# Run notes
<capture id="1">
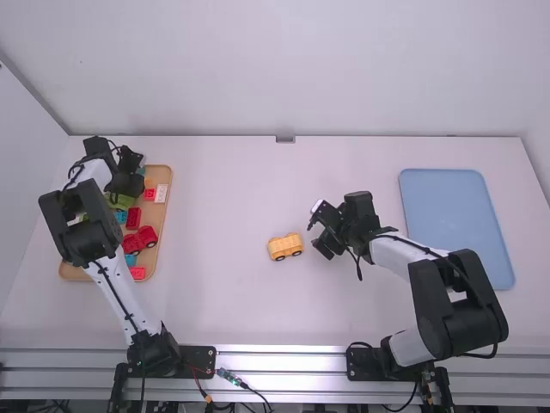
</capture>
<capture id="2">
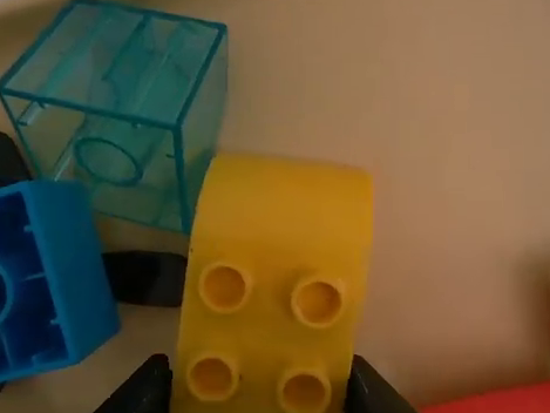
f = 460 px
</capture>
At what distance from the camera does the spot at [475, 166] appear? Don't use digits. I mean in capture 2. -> Four inches
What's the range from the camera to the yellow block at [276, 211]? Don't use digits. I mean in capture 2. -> Three inches
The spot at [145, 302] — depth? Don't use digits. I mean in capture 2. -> Four inches
